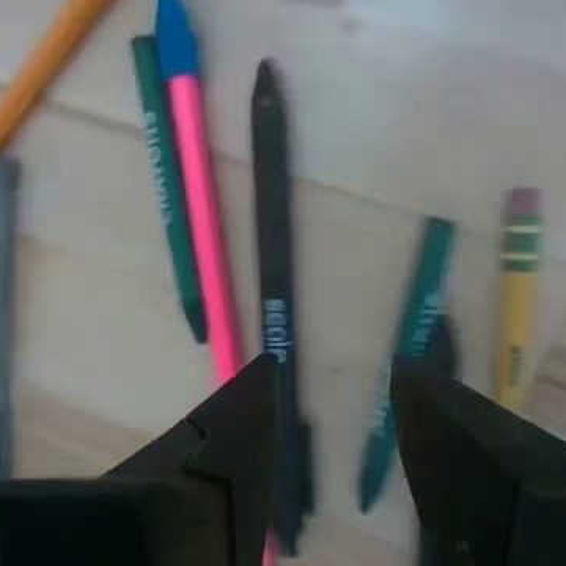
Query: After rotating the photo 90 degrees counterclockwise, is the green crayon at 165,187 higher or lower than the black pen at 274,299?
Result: lower
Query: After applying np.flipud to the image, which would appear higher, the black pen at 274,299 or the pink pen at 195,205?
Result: the black pen
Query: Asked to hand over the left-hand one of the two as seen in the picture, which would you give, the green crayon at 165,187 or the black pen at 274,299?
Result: the green crayon
